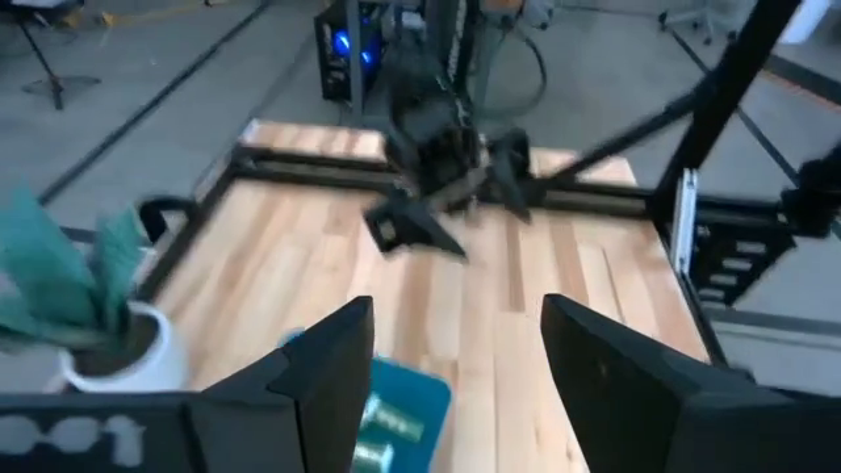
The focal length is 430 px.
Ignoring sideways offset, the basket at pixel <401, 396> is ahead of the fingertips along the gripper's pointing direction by 27.2 centimeters.
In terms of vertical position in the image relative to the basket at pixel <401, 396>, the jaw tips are further up.
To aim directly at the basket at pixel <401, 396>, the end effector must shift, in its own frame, down.
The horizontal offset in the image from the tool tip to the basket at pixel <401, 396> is 3.5 centimeters to the left.
